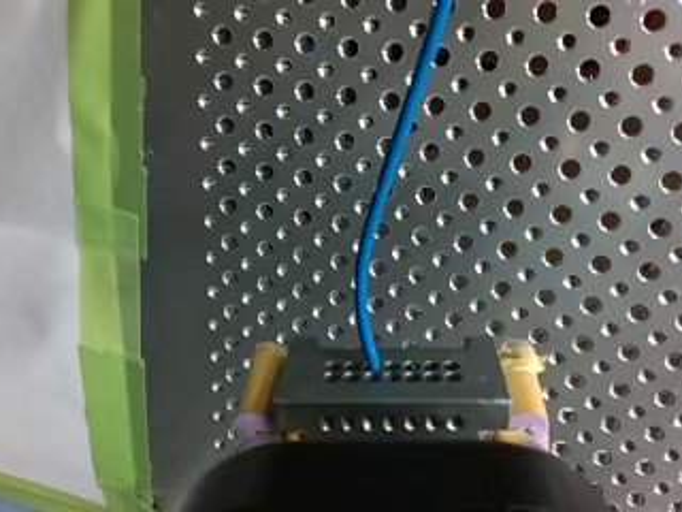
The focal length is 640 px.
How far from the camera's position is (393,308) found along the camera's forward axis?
0.32m

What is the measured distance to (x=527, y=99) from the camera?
0.26 metres

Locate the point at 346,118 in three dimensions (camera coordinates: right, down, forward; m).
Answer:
(0.003, -0.062, 0.291)

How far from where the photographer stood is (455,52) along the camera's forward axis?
266 mm

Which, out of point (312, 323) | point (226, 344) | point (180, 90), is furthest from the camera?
point (226, 344)

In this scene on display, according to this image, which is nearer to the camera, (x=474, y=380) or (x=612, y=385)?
(x=474, y=380)

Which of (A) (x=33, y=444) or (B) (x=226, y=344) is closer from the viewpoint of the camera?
(B) (x=226, y=344)

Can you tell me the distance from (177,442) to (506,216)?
0.804 ft

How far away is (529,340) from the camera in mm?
299

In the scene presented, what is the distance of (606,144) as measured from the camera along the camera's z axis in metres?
0.26

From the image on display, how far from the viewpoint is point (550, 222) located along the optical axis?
0.908 feet

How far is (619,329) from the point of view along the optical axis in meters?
0.28

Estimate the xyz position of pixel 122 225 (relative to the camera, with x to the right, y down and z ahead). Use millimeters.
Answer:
(-116, -16, 353)

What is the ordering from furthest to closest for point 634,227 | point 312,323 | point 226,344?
point 226,344 > point 312,323 > point 634,227

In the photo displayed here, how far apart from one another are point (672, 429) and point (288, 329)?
0.19 m

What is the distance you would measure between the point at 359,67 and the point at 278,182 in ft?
0.22

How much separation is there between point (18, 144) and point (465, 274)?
0.25m

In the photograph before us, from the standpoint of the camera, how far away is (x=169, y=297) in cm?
36.0

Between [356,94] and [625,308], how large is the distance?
0.15m

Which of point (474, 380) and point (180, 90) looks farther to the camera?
point (180, 90)

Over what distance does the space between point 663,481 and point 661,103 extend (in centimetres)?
18.0

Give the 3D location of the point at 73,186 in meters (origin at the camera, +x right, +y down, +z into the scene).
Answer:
(-0.142, -0.037, 0.357)

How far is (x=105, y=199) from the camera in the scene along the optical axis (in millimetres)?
351
